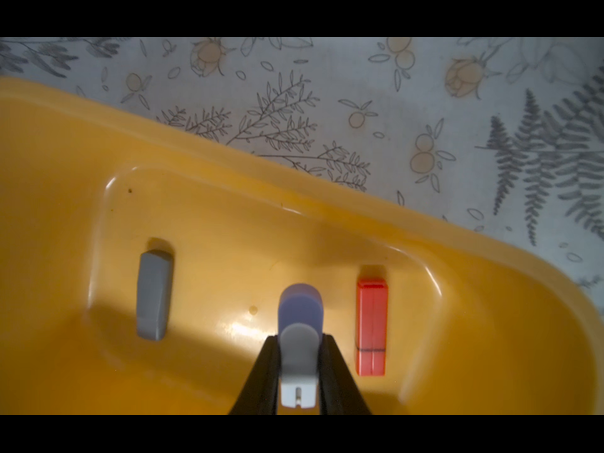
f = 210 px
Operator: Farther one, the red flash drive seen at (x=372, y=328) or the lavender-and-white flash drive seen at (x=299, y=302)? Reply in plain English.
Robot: Looking at the red flash drive seen at (x=372, y=328) and the lavender-and-white flash drive seen at (x=299, y=302), the one further back is the red flash drive.
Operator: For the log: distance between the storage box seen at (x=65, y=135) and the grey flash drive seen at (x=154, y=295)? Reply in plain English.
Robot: The grey flash drive seen at (x=154, y=295) lies at a distance from the storage box seen at (x=65, y=135) of about 8.8 centimetres.
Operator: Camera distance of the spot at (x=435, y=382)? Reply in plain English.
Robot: The spot at (x=435, y=382) sits 11.8 centimetres from the camera.
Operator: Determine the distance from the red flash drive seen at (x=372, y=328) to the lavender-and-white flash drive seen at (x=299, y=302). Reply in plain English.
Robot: The 3D distance between the red flash drive seen at (x=372, y=328) and the lavender-and-white flash drive seen at (x=299, y=302) comes to 6.4 centimetres.
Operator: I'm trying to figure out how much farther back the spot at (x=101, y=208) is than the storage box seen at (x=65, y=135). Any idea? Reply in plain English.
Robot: The extra depth of the spot at (x=101, y=208) over the storage box seen at (x=65, y=135) is 4.1 centimetres.
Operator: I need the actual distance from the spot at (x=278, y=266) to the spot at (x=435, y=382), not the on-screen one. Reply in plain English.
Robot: Going straight from the spot at (x=278, y=266) to the spot at (x=435, y=382) covers 10.7 centimetres.
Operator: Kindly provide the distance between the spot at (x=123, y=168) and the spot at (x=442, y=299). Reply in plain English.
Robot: From the spot at (x=123, y=168) to the spot at (x=442, y=299) it is 20.5 centimetres.
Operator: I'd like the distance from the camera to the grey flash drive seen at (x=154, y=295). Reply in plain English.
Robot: Relative to the camera, the grey flash drive seen at (x=154, y=295) sits at a depth of 13.2 centimetres.
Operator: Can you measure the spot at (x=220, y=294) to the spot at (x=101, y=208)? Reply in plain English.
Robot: The distance of the spot at (x=220, y=294) from the spot at (x=101, y=208) is about 9.1 centimetres.
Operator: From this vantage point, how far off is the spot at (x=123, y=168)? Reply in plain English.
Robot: Judging by eye, the spot at (x=123, y=168) is 12.9 centimetres from the camera.
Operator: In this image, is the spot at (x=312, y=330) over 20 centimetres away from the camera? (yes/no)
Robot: No
